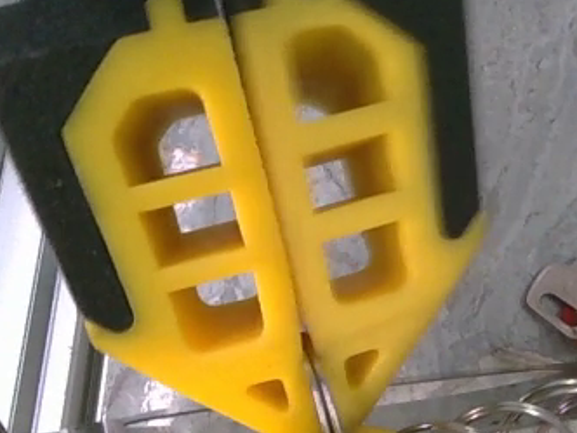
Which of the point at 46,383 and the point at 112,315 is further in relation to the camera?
the point at 46,383

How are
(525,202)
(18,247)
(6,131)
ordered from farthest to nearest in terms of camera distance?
(18,247)
(525,202)
(6,131)

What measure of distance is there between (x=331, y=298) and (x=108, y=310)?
0.090ft

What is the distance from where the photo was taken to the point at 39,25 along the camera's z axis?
0.072 metres

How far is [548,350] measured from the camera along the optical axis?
0.216m

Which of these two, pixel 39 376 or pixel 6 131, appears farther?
pixel 39 376

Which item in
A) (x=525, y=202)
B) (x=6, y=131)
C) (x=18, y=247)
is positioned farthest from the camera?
(x=18, y=247)

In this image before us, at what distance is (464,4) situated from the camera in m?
0.077

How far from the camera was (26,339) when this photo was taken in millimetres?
242

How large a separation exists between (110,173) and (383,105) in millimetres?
32

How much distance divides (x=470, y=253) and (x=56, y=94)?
0.054 meters

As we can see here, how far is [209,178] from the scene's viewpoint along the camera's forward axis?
7.9 centimetres

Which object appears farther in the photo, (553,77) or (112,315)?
(553,77)

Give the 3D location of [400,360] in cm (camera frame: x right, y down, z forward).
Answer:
(1.6, 2.0, 9.4)

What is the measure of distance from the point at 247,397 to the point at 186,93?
41 millimetres

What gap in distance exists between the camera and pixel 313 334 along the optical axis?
0.291 ft

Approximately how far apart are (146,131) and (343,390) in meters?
0.043

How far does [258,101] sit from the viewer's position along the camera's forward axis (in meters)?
0.076

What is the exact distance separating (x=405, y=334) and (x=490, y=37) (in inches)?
7.55

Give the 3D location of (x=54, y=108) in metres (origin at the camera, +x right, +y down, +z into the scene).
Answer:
(-0.025, -0.011, 0.074)

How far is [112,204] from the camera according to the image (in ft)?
0.257

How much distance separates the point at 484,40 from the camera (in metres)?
0.253

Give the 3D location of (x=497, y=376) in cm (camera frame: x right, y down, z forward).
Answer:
(6.8, 5.2, 21.6)
